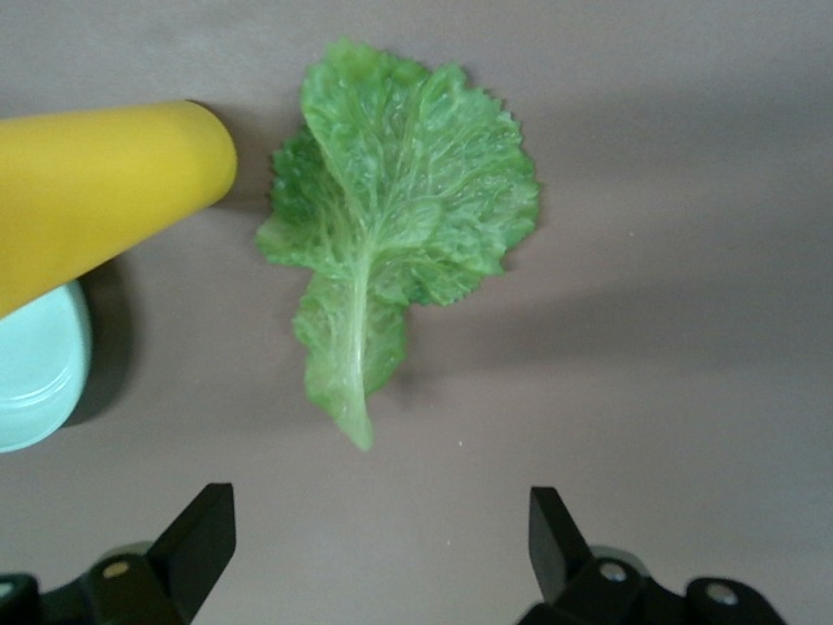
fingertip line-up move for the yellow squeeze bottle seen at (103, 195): left: 82 millimetres, then up: 96 millimetres
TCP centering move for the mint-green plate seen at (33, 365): left: 212 millimetres, then up: 16 millimetres
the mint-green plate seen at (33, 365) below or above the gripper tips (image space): above
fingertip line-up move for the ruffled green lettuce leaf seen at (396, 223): right: 1 millimetre, then up: 92 millimetres
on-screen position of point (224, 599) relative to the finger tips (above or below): below
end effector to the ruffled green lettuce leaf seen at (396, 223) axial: 64 millimetres
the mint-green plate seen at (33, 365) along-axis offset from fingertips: 130 millimetres
